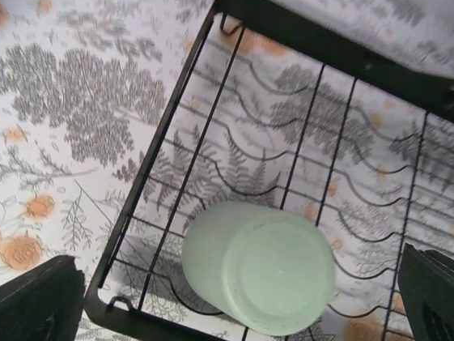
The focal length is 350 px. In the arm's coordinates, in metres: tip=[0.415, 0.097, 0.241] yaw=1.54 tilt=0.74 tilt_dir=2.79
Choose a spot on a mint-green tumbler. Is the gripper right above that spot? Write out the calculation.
Mint-green tumbler: pixel (257, 271)
Going straight down, the gripper lands at: (185, 250)
Gap right in the image ≈ 0.024 m
Gap up in the image ≈ -0.005 m
Image right, in the arm's axes = (cos(yaw), sin(yaw)) = (cos(1.54), sin(1.54)) = (0.031, 1.000)
Image up, in the arm's axes = (-sin(yaw), cos(yaw)) = (-1.000, 0.031)
Move = gap right × image right + gap up × image up = 0.024 × (0.031, 1.000) + (-0.005) × (-1.000, 0.031) = (0.006, 0.024) m
Target = tip + move = (0.415, 0.097) + (0.006, 0.024) = (0.421, 0.121) m
Length of the move = √(0.006² + 0.024²) = 0.025 m
Lined up (within 0.02 m)? 0.025 ≥ 0.02, so no
